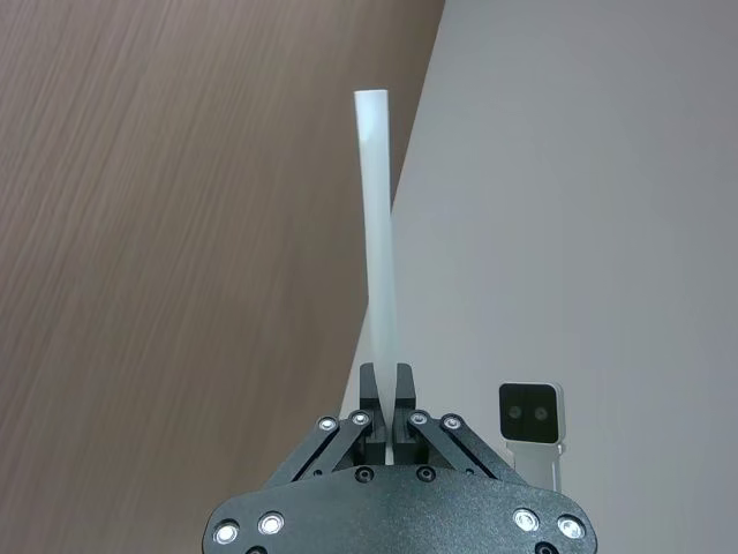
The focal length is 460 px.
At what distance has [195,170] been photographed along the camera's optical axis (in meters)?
0.396

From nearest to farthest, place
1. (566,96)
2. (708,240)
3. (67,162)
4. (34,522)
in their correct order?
(67,162), (34,522), (708,240), (566,96)

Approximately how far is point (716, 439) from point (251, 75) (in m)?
0.752

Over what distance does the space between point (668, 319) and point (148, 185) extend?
709 millimetres

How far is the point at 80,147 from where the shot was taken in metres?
0.300

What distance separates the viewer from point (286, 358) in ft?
1.973

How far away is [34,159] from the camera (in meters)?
0.276

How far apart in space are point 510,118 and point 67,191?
72.1 cm

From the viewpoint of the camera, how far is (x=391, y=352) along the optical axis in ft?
0.539

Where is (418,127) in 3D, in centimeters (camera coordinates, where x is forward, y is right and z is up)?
(86.6, 9.6, 28.9)

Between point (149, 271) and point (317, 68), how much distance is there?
1.047 ft

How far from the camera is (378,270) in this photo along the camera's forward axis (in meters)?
0.162

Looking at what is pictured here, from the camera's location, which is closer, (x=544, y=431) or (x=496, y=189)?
(x=544, y=431)

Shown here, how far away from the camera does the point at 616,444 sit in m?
0.661

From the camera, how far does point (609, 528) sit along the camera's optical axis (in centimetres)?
64.3

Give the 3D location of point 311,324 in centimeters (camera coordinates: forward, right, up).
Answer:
(64.8, -8.0, -6.5)

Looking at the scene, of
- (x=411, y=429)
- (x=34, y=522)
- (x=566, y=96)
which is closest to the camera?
(x=411, y=429)

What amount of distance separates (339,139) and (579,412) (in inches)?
21.16

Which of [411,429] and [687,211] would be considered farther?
[687,211]

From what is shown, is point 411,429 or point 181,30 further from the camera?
point 181,30

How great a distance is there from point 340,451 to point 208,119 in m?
0.342

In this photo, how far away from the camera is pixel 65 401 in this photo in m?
0.325

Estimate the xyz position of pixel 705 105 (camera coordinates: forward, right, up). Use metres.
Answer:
(0.706, 0.530, 0.273)
